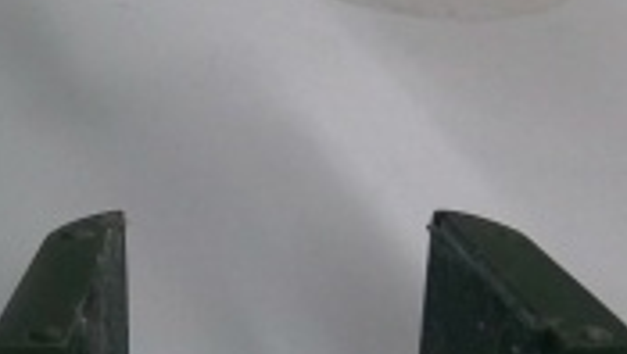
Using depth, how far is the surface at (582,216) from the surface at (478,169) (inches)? Just about 1.1 in.
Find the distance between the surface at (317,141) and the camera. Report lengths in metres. Estimated at 0.224 m.
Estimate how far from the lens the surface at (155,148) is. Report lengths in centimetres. The camera is 22.9 cm from the surface at (155,148).
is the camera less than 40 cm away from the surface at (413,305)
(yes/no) yes
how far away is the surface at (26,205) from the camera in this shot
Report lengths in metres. The depth is 0.221 m.
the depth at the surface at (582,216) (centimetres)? 20.0 cm from the camera.
